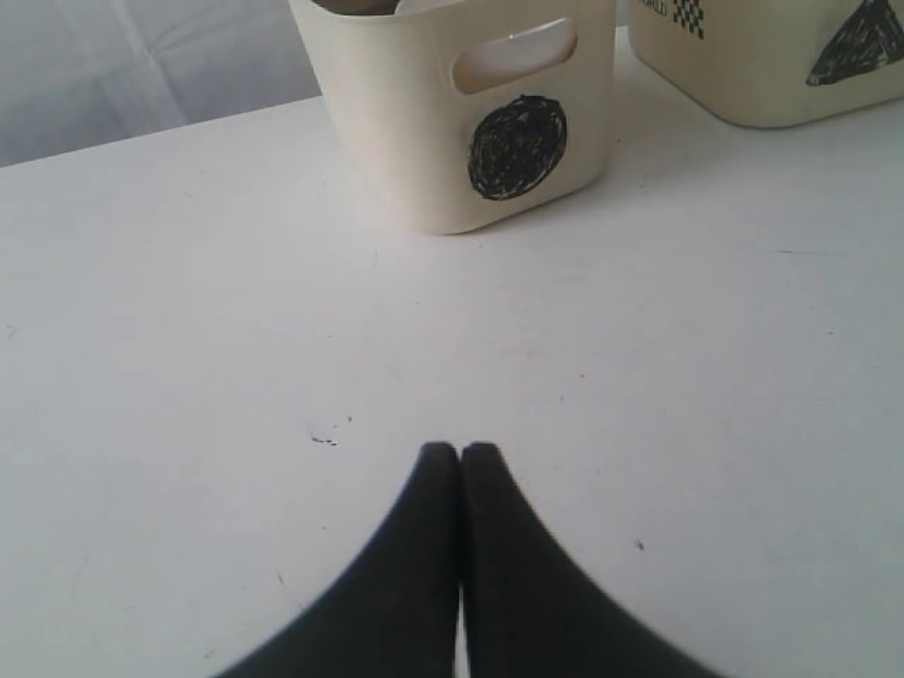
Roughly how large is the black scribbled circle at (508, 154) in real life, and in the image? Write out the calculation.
Physical size ≈ 7.1 cm
Edge pixels: (474, 189), (558, 105)
Size in pixels = √((558 - 474)² + (189 - 105)²) = 119 px
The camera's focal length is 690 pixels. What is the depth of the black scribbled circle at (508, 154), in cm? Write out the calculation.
Depth = focal length · physical size / size in pixels = 690 · 7.1 / 119 = 41.2 cm
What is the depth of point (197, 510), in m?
0.322
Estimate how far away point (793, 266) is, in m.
0.387
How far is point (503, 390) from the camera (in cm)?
35.0
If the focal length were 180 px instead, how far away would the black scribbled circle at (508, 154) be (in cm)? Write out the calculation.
Depth = focal length · physical size / size in pixels = 180 · 7.1 / 119 = 10.7 cm
